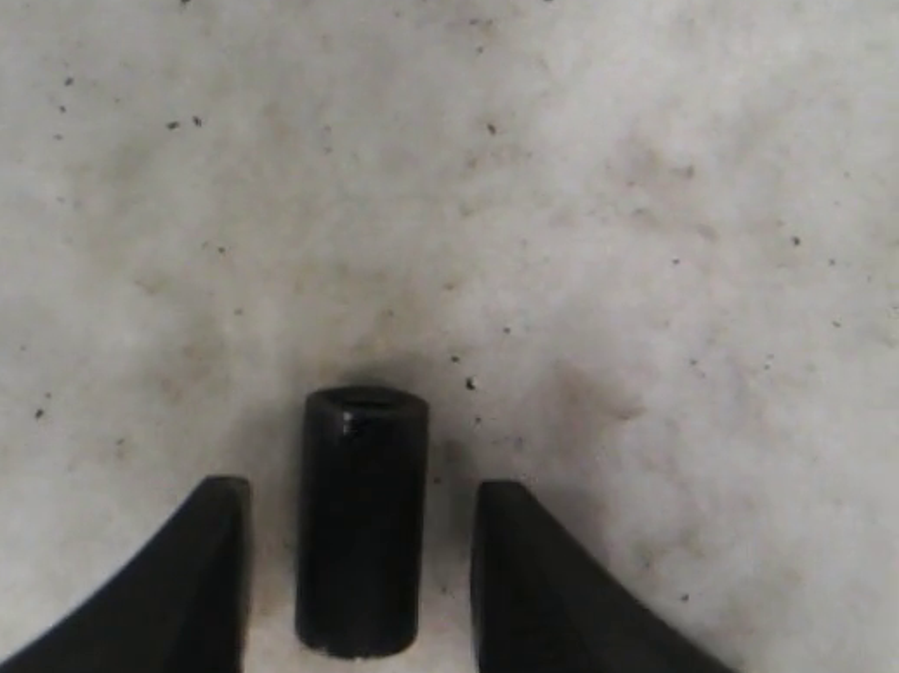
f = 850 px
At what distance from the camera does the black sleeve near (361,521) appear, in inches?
4.7 in
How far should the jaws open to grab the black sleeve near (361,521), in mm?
18 mm
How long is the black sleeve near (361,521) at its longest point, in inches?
1.5 in
